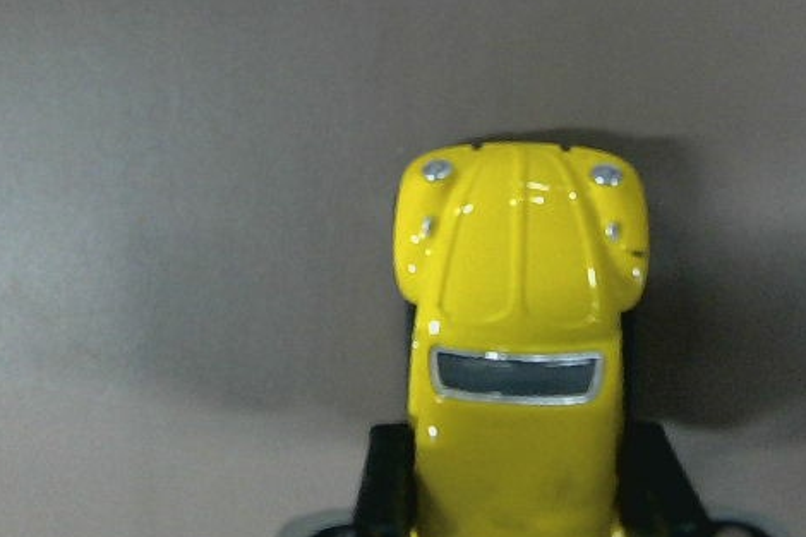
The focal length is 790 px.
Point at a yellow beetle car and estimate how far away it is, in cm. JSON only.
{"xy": [518, 314], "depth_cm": 13.9}
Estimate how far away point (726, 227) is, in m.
0.169
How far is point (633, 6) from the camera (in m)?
0.164
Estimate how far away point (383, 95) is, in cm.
17.0
